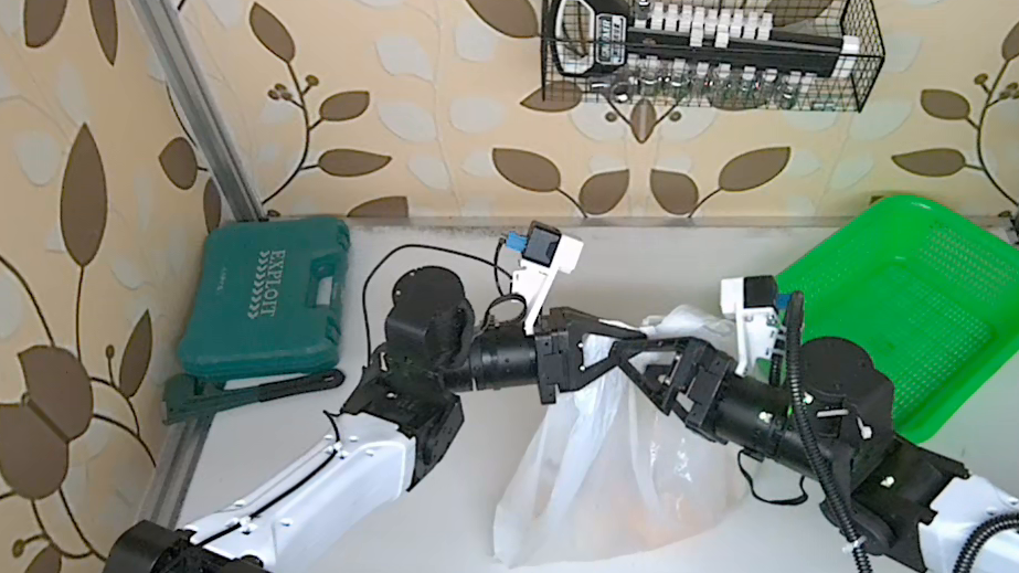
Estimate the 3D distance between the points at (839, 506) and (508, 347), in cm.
29.2
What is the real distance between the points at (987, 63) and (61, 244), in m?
1.123
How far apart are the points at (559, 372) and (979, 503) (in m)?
0.326
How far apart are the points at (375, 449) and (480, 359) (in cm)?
13.0
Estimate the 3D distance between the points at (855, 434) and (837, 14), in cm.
61.1
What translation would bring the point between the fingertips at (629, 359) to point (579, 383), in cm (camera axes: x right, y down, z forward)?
-4.6, 1.9, -2.7
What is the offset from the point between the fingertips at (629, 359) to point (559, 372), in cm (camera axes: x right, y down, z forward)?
-6.2, 0.7, -6.5
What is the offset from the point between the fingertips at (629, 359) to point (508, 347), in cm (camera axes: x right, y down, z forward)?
-10.6, -1.4, -4.8
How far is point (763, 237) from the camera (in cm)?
123.5
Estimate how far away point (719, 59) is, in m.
0.865
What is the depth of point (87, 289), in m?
0.880
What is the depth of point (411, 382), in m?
0.672
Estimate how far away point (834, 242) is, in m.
1.076
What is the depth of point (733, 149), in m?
1.172
